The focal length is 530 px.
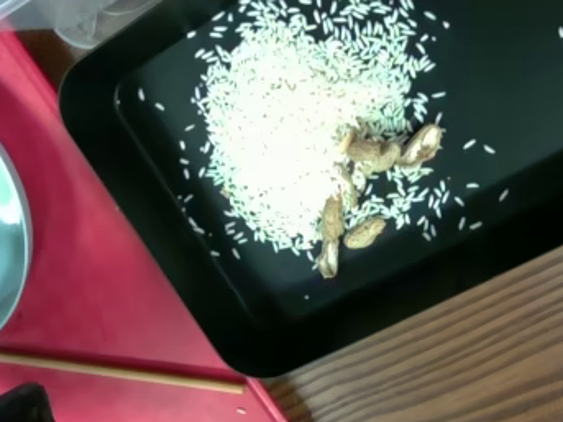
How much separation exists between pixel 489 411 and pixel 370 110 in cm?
19.7

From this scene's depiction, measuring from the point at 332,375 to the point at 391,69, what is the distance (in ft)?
0.601

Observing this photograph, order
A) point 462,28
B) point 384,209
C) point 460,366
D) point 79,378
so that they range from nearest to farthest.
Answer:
1. point 462,28
2. point 384,209
3. point 460,366
4. point 79,378

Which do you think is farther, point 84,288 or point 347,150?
point 84,288

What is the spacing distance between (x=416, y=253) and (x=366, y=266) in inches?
1.12

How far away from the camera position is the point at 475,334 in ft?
0.999

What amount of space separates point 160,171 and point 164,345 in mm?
111

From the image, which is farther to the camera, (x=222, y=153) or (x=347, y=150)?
(x=222, y=153)

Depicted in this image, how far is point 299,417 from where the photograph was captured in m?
0.337

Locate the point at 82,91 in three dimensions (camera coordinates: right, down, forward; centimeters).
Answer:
(-9.7, -5.9, 26.7)

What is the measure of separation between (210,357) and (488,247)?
0.583 ft

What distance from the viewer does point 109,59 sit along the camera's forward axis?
0.871 ft

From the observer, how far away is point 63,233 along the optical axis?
12.61 inches

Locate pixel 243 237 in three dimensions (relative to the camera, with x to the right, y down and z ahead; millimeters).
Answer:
(-21, 15, 305)

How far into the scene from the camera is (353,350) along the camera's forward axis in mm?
318

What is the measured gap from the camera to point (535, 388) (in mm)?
309

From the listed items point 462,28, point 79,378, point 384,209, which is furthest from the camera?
point 79,378

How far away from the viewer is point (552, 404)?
12.22 inches

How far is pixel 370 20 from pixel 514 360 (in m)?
0.209

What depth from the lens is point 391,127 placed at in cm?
27.4

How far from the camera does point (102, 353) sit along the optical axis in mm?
341

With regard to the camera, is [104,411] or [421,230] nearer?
[421,230]

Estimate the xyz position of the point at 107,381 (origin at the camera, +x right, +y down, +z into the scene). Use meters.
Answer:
(-0.112, 0.110, 0.347)
